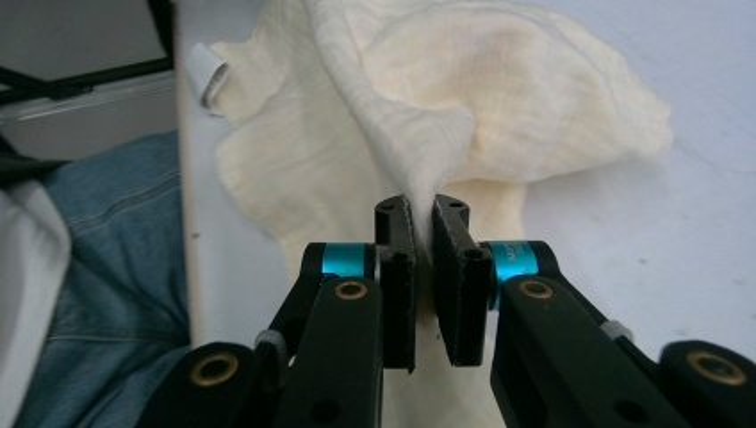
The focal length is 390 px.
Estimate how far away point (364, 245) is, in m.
0.09
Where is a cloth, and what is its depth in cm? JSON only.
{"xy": [528, 113], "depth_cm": 16.4}
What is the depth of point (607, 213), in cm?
18.7
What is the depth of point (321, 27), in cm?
18.0
